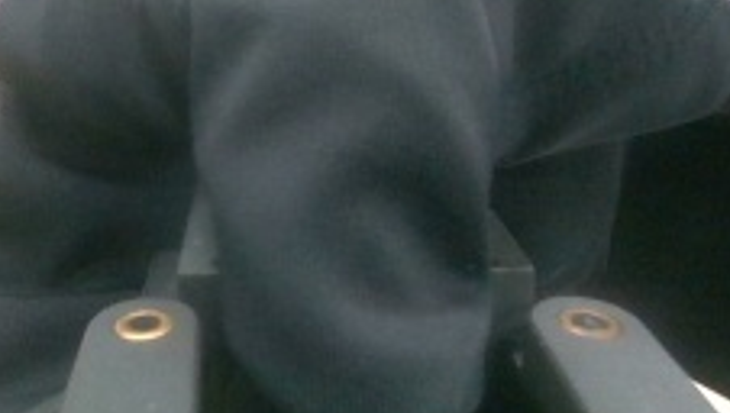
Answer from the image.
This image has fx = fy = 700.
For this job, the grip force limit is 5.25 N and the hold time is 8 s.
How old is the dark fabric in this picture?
I can't tell the fabric's age from a photo.
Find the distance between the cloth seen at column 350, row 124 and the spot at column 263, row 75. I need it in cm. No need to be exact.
Somewhere around 1 cm.
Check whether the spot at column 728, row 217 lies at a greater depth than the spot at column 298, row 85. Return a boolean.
true
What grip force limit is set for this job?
The grip force limit is 5.25 N.
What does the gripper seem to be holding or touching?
Apparently a fold of dark fabric.
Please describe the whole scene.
Dark, bluish-grey fabric fills most of the view, with a rounded fold hanging down in the middle. Two grey gripper fingers, each with a brass-coloured ring around a hole or fastener, reach in from the bottom on either side of the fold. The image is soft and blurry, with a very dark area on the right and a small bright patch in the lower right corner.
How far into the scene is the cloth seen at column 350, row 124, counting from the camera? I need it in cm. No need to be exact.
About 7 cm from the camera.
